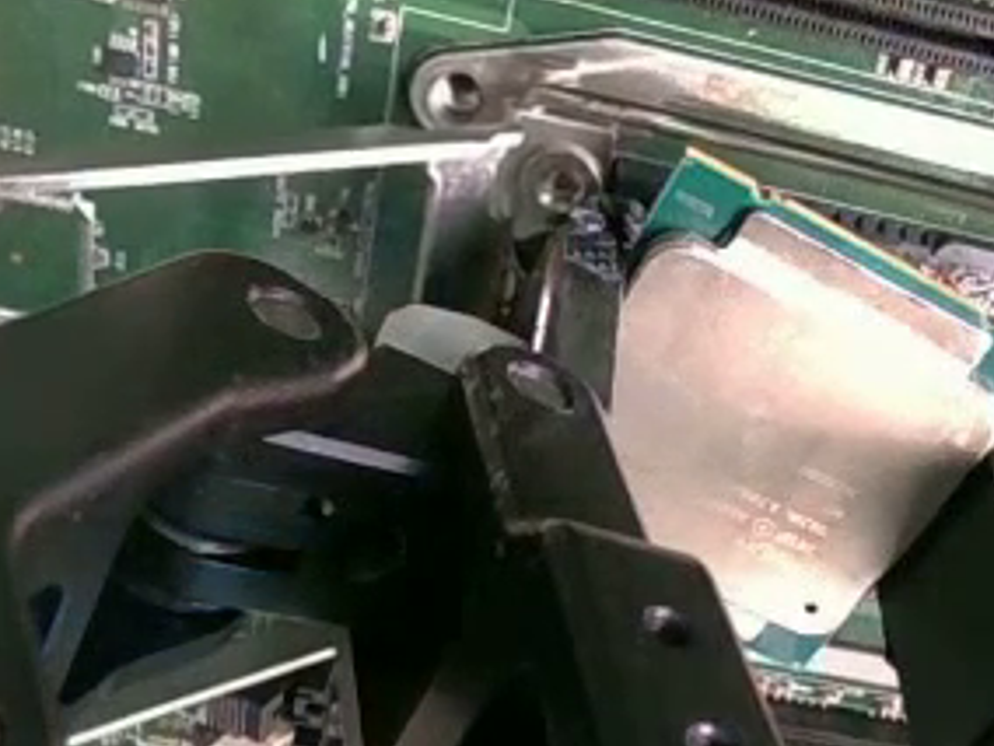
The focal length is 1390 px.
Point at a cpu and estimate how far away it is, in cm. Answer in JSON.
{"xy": [771, 443], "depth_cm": 14.7}
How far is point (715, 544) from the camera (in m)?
0.15
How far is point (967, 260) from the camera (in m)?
0.15
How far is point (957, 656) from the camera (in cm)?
14.0
